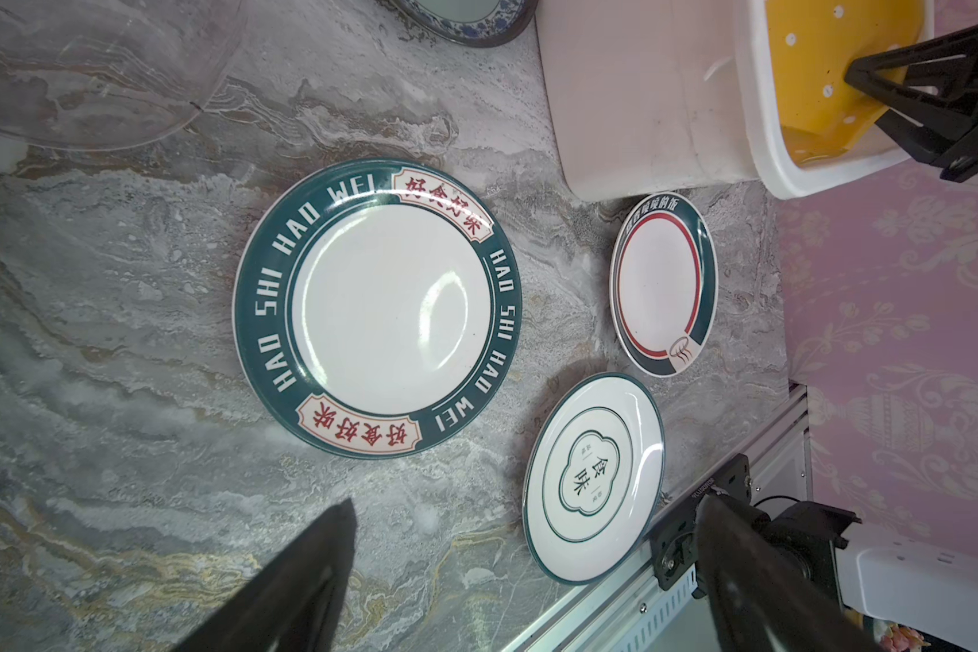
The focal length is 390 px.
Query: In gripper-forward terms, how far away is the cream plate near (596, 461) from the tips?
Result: 8.1 inches ahead.
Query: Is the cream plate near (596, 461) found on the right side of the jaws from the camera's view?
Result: Yes.
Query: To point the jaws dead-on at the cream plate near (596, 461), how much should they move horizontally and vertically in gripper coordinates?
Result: Shift 2.8 inches to the right and 8.2 inches down.
